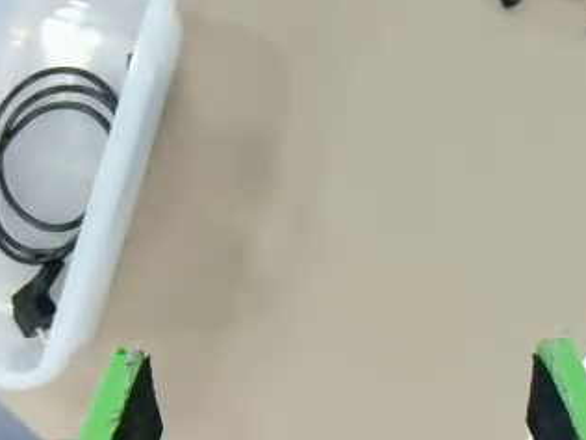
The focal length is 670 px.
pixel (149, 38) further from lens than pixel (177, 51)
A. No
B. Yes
A
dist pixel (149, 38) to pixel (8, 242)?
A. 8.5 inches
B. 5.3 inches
A
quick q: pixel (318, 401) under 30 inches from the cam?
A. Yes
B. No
A
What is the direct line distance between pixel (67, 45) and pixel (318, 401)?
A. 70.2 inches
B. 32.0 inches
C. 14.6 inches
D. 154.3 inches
C
